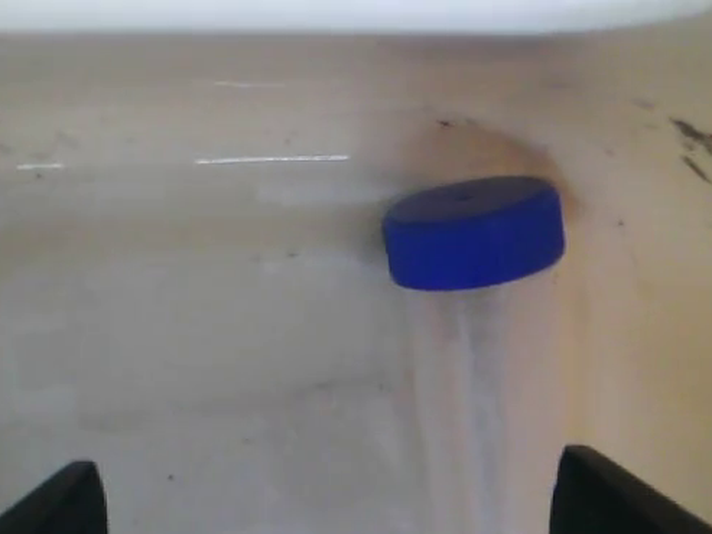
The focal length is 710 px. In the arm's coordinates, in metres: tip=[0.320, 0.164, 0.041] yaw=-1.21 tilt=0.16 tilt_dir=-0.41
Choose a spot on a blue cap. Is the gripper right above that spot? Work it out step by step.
Blue cap: pixel (475, 233)
Where the gripper would land: (304, 422)
Offset right in the picture ≈ 0.025 m
Offset up in the picture ≈ 0.045 m
Picture right, in the arm's axes = (cos(yaw), sin(yaw)) = (cos(-1.21), sin(-1.21)) = (0.353, -0.936)
Picture up, in the arm's axes = (-sin(yaw), cos(yaw)) = (0.936, 0.353)
Move = offset right × picture right + offset up × picture up = 0.025 × (0.353, -0.936) + 0.045 × (0.936, 0.353) = (0.051, -0.008) m
Goal = tip + move = (0.320, 0.164) + (0.051, -0.008) = (0.371, 0.156) m
Length of the move = √(0.051² + (-0.008)²) = 0.052 m
Lined up (within 0.02 m)? 0.052 ≥ 0.02, so no
